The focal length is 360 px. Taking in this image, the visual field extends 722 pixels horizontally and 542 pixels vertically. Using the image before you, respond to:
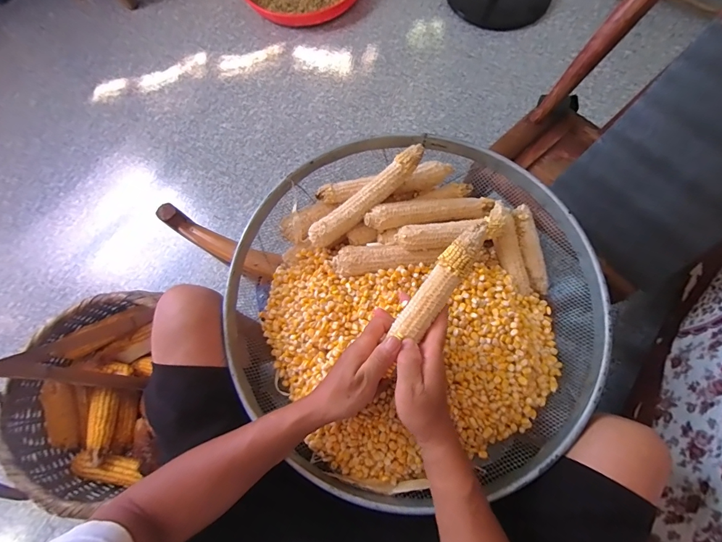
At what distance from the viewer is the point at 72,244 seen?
1.01m

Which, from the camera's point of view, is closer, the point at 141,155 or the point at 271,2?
the point at 141,155

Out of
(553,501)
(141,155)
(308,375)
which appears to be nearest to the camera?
(553,501)

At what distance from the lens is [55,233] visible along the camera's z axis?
1025 millimetres

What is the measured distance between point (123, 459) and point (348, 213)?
0.65m

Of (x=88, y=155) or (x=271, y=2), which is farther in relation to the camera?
(x=271, y=2)

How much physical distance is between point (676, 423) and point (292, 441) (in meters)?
0.61

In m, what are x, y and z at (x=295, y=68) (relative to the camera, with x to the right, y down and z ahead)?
(-0.223, -0.687, 1.206)

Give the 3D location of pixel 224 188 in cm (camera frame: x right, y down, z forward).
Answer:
(-40.8, -24.7, 106.7)

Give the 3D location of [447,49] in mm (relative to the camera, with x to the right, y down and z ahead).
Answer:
(291, -750, 1204)

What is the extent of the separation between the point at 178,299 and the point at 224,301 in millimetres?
58

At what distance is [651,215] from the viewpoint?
0.60m

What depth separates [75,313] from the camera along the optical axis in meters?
0.67

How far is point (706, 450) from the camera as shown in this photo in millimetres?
507

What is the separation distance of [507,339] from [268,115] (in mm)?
1031

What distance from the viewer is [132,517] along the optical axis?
13.76 inches

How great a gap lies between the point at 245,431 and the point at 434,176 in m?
0.44

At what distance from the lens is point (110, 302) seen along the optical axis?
0.66 metres

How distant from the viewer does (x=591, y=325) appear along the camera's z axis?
19.07 inches

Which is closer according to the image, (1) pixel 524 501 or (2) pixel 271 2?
(1) pixel 524 501

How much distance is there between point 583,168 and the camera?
655mm

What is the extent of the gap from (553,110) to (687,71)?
208 millimetres

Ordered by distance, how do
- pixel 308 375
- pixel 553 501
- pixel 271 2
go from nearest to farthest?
pixel 553 501 < pixel 308 375 < pixel 271 2
